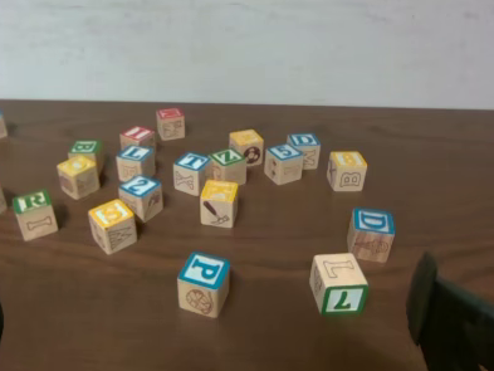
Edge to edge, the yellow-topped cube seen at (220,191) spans 3.3 centimeters.
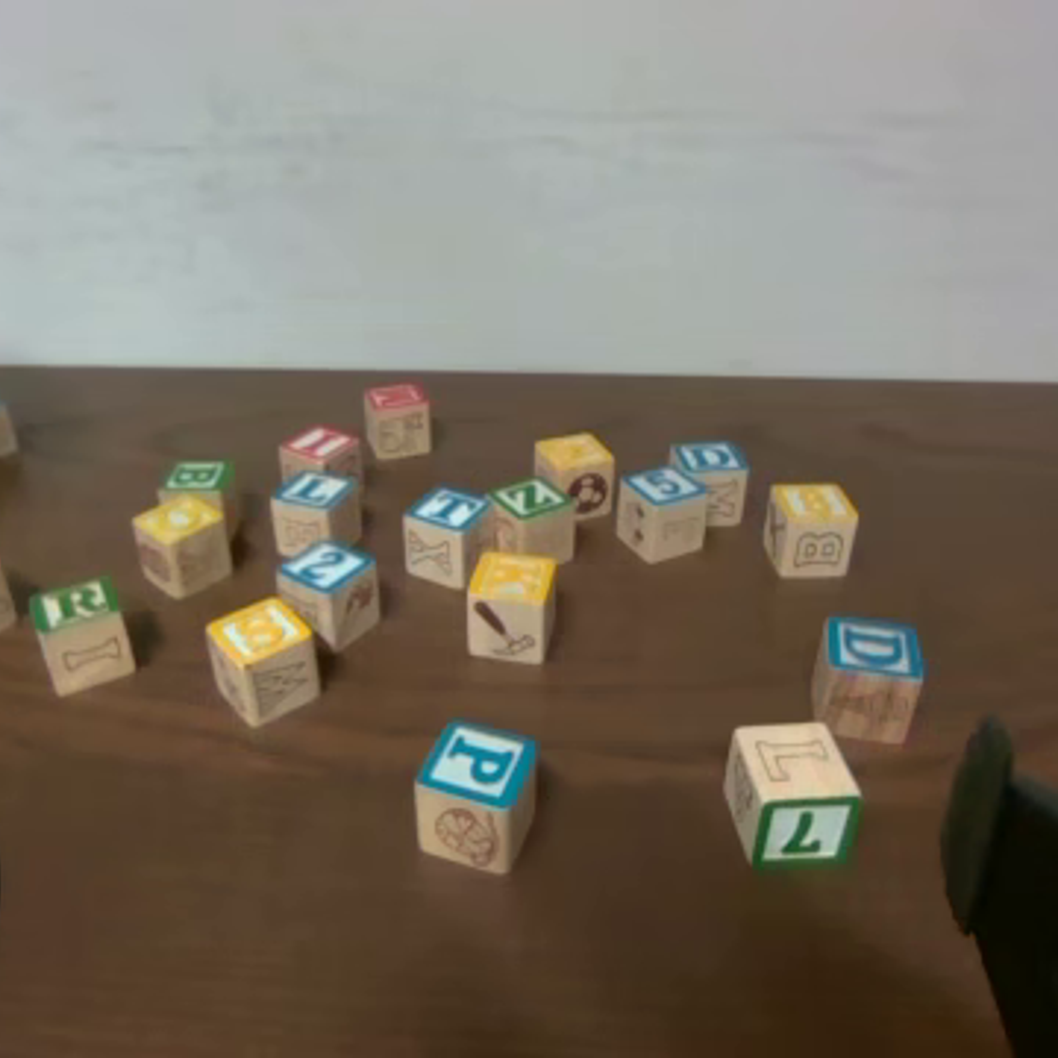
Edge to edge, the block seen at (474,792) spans 3.6 centimeters.
